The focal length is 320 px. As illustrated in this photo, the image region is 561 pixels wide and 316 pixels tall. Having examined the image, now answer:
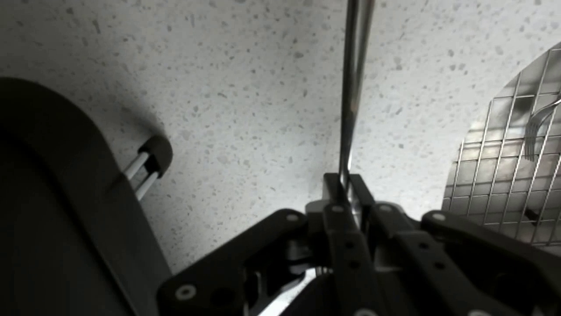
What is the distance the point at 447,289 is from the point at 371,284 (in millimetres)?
18

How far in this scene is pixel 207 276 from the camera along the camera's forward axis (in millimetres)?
90

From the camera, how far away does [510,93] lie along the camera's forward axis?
0.396 meters

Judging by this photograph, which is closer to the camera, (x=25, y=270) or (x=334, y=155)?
(x=25, y=270)

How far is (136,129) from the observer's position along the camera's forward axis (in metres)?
0.183

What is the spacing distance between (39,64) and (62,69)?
0.011 m

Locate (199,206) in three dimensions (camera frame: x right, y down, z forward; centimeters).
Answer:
(-5.4, 3.0, 21.0)

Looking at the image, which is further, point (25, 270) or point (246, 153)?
point (246, 153)

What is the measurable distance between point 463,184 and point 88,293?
1.569ft

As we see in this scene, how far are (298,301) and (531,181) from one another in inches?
20.08

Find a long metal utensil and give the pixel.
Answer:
[354, 83]

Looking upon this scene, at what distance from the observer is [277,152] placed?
0.189 meters

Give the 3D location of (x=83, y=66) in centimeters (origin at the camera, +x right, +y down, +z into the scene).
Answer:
(-10.3, -4.8, 16.7)

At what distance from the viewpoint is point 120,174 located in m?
0.126

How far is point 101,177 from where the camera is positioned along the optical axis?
115 mm

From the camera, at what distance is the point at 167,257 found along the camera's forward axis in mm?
234

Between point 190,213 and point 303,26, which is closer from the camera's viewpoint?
point 303,26

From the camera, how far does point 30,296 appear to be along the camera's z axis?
8.8 centimetres
